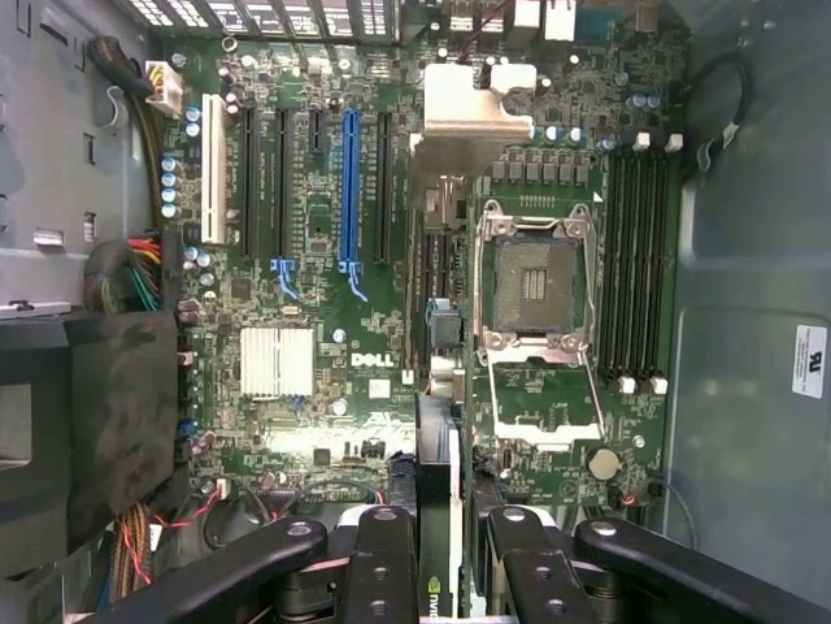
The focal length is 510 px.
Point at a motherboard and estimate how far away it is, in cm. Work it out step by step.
Location: (335, 302)
Edges: (184, 259), (673, 264)
Apparent size = √((673 − 184)² + (264 − 259)²) = 489 px
Physical size ≈ 30.3 cm
Depth = focal length × physical size ÷ apparent size = 510 × 30.3 ÷ 489 = 31.6 cm
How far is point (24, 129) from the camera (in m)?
0.21
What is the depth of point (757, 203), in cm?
25.6
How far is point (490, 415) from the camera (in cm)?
32.5
